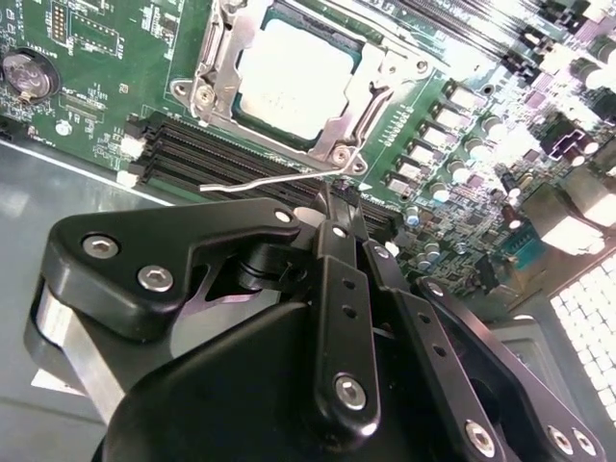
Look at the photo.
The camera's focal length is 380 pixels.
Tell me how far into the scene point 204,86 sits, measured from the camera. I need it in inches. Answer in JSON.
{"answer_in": 6.7}

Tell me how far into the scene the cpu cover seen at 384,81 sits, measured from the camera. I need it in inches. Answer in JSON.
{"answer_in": 6.5}

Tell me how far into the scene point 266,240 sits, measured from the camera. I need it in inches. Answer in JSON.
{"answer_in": 4.2}

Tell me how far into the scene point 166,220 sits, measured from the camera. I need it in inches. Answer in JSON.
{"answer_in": 3.5}

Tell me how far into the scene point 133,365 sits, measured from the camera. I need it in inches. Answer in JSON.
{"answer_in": 2.6}

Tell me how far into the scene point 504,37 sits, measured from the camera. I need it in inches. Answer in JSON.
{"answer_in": 5.9}

